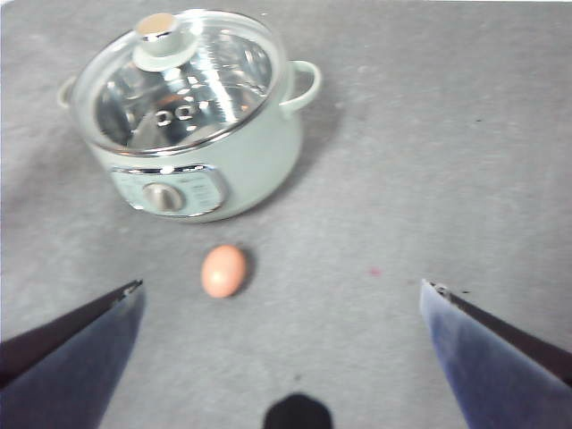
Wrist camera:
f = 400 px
[request] Need to align with the lid at (181,79): what's my horizontal and vertical correction?
(A) right 13.7 cm, then down 4.5 cm (B) right 13.7 cm, then up 4.5 cm (C) left 13.7 cm, then up 4.5 cm (D) left 13.7 cm, then down 4.5 cm
[reply] C
[request] If the gripper moves 20 cm in the direction it points, is it still short of the lid at (181,79), or not?
(A) Yes (B) No
[reply] A
[request] How far sideways must you move the gripper to be aligned with the egg at (223,273)?
(A) right 7.0 cm (B) left 7.0 cm
[reply] B
[request] left or right to line up w/ the pot at (185,107)?
(A) left (B) right
[reply] A
[request] In the direction the gripper is pointing, how far off is the egg at (223,273)?
(A) 17.0 cm (B) 51.2 cm (C) 24.6 cm (D) 35.5 cm
[reply] C
[request] Estimate the vertical offset, in the tool frame, from the end-effector axis to the pot at (185,107). (in cm)
[reply] Up 1.1 cm
[request] How far forward must the end effector still travel before its fingertips draw even with the pot at (185,107)?
(A) 22.7 cm (B) 42.5 cm
[reply] B
